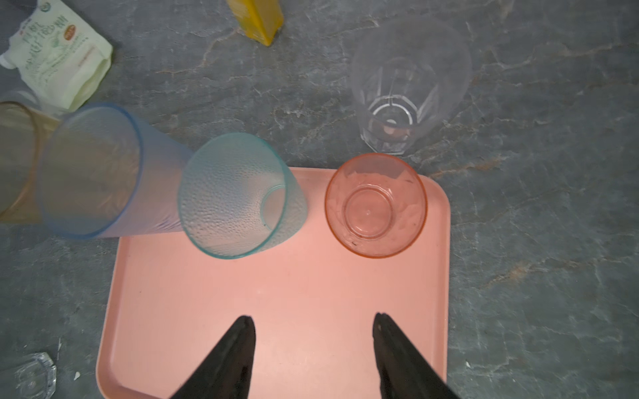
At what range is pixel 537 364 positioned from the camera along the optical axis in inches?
7.81

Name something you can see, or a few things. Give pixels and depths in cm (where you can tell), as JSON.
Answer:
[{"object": "pink glass", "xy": [375, 205]}, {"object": "tray", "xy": [276, 293], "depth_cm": 24.8}]

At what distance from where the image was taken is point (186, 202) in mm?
154

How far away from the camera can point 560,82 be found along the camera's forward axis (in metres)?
0.224

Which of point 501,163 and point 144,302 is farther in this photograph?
point 144,302

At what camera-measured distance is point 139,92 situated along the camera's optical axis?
32.6cm

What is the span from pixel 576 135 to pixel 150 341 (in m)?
0.503

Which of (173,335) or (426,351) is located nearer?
(426,351)

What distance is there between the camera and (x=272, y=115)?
0.919 feet

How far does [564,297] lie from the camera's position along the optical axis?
0.201 metres

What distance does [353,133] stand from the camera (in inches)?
10.14

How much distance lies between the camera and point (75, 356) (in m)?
0.290

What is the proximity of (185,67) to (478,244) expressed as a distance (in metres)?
0.414

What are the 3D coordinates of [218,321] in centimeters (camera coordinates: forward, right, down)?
(25.7, -10.7, 13.3)

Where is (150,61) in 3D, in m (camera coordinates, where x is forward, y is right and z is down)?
(0.329, -0.238, -0.189)

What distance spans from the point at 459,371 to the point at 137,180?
299mm

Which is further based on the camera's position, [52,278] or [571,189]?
[52,278]

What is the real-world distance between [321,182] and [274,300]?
13.4 cm
